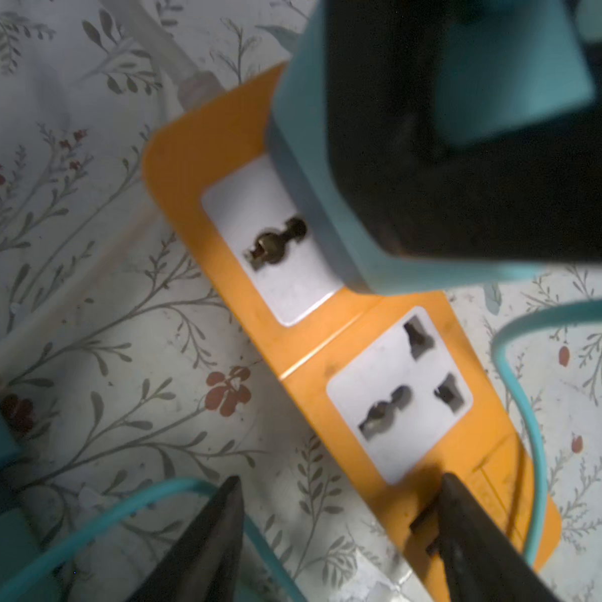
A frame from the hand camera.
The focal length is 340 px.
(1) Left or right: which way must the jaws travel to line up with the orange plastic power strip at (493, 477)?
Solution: right
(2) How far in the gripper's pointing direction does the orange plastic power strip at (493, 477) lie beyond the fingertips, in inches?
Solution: roughly 0.3 in
